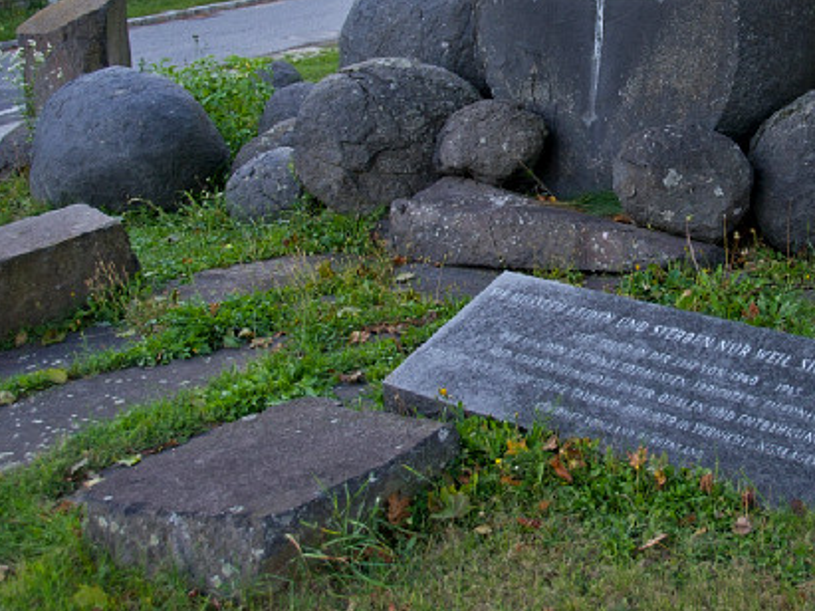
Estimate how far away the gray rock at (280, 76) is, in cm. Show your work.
Edge pixels: (261, 79), (297, 68)
True span ≈ 31.9 cm
Span in pixels = √((297 − 261)² + (79 − 68)²) = 38 px
Focal length ≈ 1300 px
Depth = focal length × true span / span in pixels = 1300 × 31.9 / 38 = 1091.3 cm
